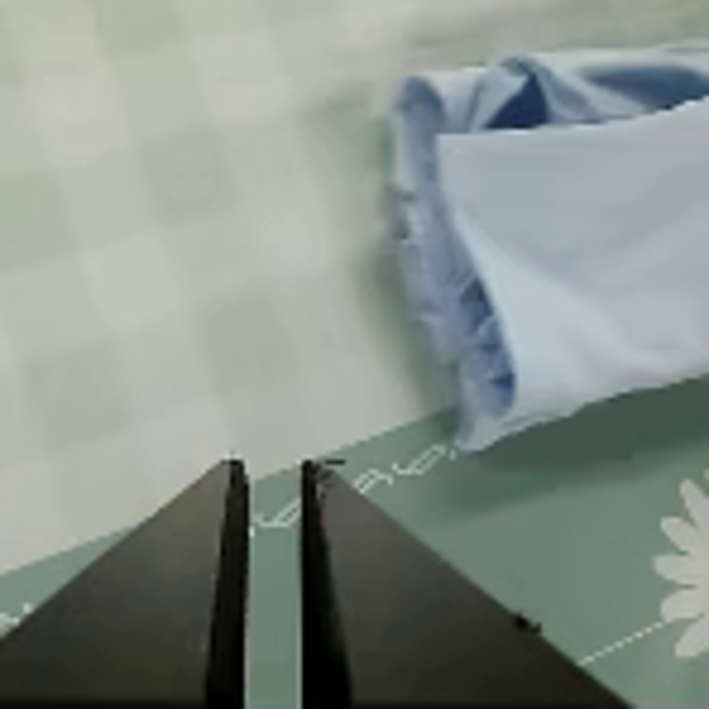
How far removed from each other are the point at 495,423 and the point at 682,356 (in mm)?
88

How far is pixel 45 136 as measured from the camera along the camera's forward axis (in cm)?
48.5

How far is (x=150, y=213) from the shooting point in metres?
0.499

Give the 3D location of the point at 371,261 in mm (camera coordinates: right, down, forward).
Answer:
(8, -44, 538)

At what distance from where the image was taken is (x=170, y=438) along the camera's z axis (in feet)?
1.605

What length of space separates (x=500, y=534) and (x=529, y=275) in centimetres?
12.3

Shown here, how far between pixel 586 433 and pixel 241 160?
8.41 inches

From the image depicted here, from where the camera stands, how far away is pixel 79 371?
0.478 meters

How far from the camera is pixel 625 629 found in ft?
1.845

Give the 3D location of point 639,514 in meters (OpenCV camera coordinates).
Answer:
(0.139, 0.079, 0.575)

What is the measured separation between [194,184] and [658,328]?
0.715 ft

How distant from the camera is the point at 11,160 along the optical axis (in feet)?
1.569

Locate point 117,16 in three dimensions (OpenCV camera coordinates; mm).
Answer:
(-106, -151, 505)

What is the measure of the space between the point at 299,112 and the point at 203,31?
57mm

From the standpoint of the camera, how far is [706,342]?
53.1 cm

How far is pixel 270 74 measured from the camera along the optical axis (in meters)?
0.530

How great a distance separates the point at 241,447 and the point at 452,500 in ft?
0.342

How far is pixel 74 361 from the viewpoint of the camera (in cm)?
47.8
